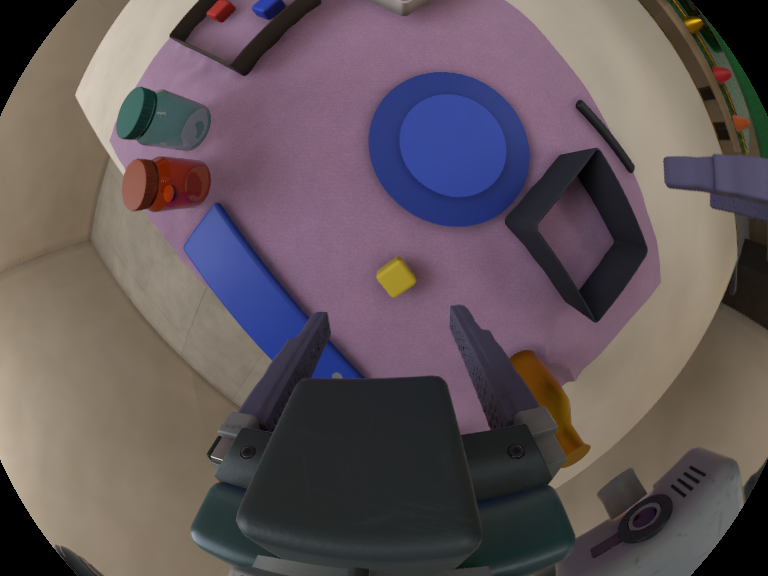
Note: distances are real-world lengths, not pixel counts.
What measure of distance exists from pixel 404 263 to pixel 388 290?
0.034 m

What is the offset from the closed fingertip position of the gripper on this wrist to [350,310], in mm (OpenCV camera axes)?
(-45, 6, 144)

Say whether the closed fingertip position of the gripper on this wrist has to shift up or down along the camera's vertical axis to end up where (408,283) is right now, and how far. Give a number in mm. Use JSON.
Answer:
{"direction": "up", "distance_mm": 26}

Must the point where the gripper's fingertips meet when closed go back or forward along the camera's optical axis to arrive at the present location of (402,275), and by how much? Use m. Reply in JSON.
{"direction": "forward", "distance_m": 0.100}

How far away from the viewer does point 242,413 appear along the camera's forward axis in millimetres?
72

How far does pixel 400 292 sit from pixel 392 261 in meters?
0.035

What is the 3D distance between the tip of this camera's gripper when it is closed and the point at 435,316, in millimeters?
156

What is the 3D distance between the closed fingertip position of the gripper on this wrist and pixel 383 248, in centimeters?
13.5

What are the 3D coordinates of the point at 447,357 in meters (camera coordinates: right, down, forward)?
(0.086, 0.095, 0.329)

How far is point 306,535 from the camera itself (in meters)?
0.018

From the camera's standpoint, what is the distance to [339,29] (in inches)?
7.60

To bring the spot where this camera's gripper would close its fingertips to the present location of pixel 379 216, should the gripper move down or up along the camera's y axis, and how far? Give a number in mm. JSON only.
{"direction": "up", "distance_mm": 101}

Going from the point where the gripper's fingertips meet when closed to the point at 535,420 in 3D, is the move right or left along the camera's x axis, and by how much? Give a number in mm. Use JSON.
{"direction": "right", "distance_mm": 44}

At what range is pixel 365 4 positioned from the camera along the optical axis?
0.575ft

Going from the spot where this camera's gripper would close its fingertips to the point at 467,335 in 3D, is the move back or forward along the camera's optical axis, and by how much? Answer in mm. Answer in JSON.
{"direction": "back", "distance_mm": 44}

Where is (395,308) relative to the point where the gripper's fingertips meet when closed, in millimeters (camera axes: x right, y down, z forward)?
(11, 3, 141)

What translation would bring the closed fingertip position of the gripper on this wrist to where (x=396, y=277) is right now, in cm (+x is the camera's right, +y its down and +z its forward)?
(1.0, -3.3, 10.1)

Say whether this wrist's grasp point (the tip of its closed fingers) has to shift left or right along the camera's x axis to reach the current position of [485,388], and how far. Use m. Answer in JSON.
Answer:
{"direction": "right", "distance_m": 0.038}

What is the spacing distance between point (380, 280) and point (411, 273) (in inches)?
1.34

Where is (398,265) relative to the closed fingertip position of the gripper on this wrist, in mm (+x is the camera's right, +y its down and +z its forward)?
(12, -45, 97)
